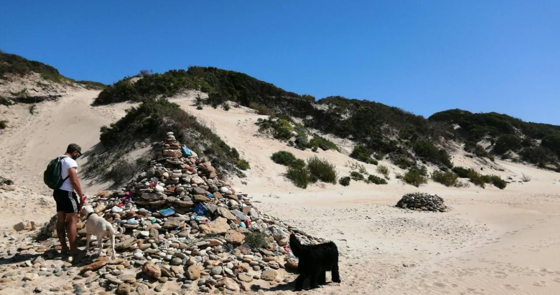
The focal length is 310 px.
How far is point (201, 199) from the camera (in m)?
6.465
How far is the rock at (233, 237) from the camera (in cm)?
564.8
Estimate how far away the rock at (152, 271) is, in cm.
441.0
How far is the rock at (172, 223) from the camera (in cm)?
586.7
